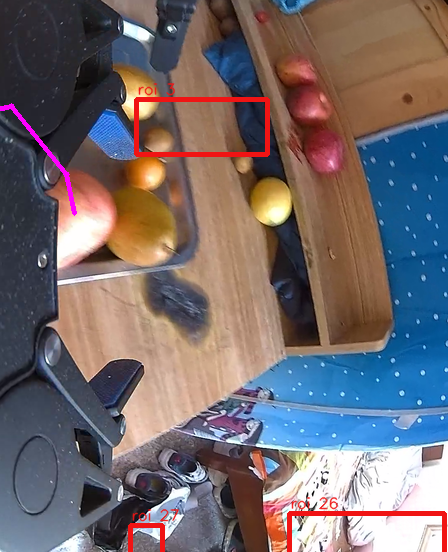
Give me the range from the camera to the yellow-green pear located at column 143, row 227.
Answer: Around 0.198 metres
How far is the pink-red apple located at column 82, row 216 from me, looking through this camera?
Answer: Around 0.160 metres
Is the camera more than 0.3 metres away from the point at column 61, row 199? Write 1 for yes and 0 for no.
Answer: 0
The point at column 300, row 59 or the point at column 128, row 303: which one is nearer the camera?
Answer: The point at column 128, row 303
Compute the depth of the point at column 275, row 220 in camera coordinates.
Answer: Around 0.385 metres
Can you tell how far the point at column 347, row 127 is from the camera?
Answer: Around 0.416 metres
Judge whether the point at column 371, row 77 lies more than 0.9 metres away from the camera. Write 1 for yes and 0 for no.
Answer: 0
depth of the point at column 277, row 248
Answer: Around 0.440 metres
